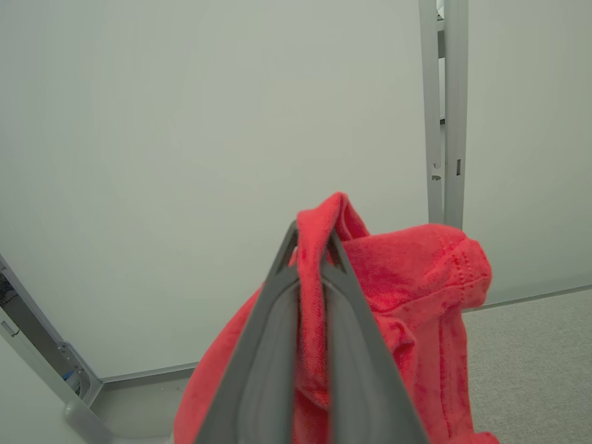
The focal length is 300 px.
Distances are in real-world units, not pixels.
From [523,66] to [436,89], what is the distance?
0.157 metres

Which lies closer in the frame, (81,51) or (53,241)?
(81,51)

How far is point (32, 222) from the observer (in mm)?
678

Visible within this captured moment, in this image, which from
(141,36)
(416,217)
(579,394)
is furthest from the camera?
(416,217)

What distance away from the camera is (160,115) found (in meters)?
0.568

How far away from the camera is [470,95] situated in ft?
1.761

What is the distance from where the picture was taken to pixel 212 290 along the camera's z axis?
0.750 m

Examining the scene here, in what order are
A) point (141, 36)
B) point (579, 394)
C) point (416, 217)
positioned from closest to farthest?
point (579, 394) < point (141, 36) < point (416, 217)

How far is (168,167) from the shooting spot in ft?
2.012

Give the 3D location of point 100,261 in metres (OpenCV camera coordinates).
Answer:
(-0.466, 0.095, 0.721)

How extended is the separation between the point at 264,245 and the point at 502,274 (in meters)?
0.568

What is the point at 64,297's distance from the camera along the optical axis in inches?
30.47

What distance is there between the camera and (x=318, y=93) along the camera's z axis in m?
0.544

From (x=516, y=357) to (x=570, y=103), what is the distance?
0.485 m

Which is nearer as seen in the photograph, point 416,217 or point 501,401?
point 501,401

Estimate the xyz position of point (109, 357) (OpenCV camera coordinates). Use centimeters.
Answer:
(-53.3, 38.8, 86.7)

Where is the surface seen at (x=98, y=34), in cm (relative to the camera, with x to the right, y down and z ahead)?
(-34.6, -32.9, 50.8)

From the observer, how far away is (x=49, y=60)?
0.528 m

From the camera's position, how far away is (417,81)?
20.86 inches

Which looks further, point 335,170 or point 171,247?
point 171,247

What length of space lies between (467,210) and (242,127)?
501 millimetres

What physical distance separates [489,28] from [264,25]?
385 mm

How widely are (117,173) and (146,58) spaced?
0.237 m
